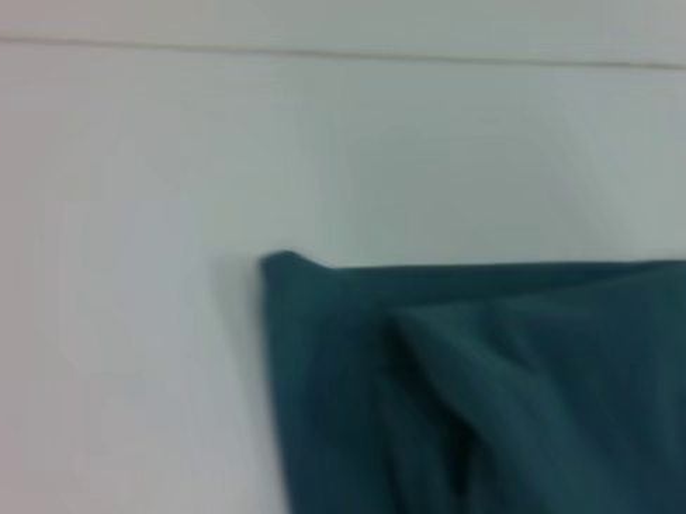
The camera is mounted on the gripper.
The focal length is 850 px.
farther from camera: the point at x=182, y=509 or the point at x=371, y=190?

point at x=371, y=190

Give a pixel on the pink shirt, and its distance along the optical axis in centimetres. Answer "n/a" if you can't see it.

n/a

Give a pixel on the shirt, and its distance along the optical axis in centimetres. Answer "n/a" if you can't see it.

x=541, y=423, 26.8 cm

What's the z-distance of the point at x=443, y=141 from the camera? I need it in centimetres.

33.8

